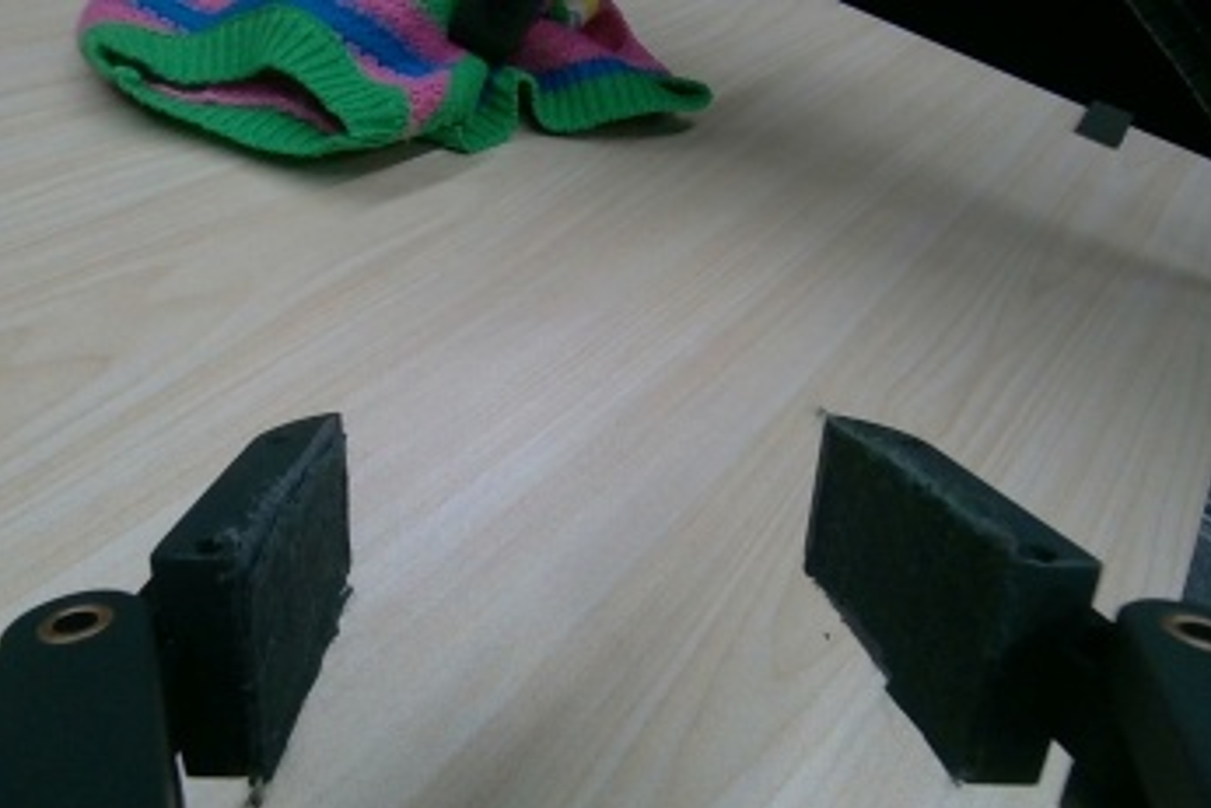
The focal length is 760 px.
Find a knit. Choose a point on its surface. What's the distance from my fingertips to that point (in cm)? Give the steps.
Where the fingertips would meet: pixel (579, 470), depth ≈ 11.4 cm
Knit: pixel (306, 78), depth ≈ 24.3 cm
Forward = object depth - fingertip depth = 24.3 - 11.4 = 12.9 cm
Right of the fingertips ≈ -7.7 cm
Down from the fingertips ≈ -11.7 cm
Distance = √(forward² + right² + down²) = √(12.9² + (-7.7)² + (-11.7)²) = 19.0 cm
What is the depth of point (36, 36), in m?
0.287
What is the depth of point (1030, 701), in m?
0.070
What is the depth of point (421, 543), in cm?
17.2
